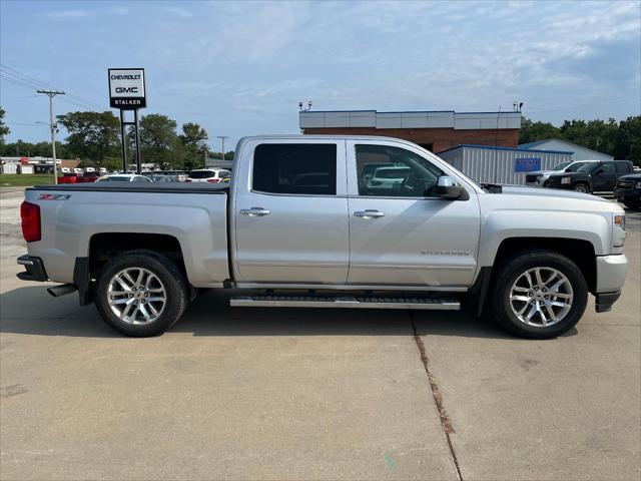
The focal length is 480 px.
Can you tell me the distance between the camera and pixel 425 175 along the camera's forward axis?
4762 mm

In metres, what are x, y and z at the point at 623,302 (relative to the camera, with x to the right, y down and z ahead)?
(3.81, 0.77, 6.03)

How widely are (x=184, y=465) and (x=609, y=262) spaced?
13.6 ft

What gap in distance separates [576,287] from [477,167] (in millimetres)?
22348

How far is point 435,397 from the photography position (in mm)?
3584

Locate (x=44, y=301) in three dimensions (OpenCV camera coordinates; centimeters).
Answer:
(-361, 79, 628)

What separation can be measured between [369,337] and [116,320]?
252 cm

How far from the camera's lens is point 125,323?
478cm

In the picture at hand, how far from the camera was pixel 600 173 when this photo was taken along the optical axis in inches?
853

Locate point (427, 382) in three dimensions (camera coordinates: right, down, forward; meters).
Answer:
(0.85, 1.12, 3.81)

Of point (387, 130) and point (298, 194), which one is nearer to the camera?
point (298, 194)

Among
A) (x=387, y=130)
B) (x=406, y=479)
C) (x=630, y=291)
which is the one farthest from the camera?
(x=387, y=130)

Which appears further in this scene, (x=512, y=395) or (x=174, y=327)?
(x=174, y=327)

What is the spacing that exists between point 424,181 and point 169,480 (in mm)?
3382

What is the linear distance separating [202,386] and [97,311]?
2.20 m

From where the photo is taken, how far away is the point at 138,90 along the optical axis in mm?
25484

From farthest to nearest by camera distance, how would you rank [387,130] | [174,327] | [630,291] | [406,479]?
[387,130] > [630,291] > [174,327] > [406,479]

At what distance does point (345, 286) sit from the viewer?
4.78 m

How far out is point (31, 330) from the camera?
5.15m

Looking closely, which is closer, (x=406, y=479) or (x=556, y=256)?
(x=406, y=479)

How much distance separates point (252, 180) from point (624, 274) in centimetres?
374

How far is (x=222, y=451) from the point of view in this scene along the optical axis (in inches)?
115

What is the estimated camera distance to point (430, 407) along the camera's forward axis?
3438 millimetres
